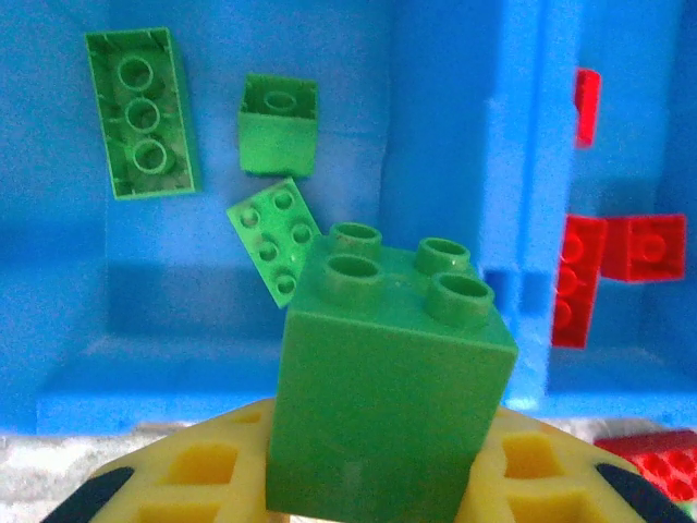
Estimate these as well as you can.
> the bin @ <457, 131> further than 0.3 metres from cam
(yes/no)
no
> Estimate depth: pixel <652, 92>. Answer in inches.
8.8 inches
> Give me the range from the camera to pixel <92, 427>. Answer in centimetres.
15.0 centimetres
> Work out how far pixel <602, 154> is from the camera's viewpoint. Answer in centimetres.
22.3 centimetres
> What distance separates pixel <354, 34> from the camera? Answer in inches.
7.8 inches
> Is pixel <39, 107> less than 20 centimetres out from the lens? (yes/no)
yes
